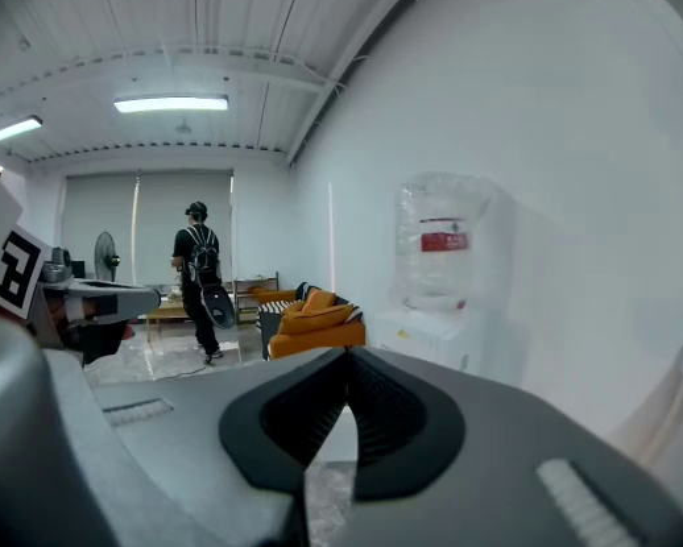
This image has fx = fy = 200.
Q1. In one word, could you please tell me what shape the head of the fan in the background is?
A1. Round

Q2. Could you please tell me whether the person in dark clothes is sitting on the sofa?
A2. No, they're standing

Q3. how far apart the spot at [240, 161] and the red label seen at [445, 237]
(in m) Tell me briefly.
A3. approx 3.83 m

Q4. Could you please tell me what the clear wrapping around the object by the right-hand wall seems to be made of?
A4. Clear plastic

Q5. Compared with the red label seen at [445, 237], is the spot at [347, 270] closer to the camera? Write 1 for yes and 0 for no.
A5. 0

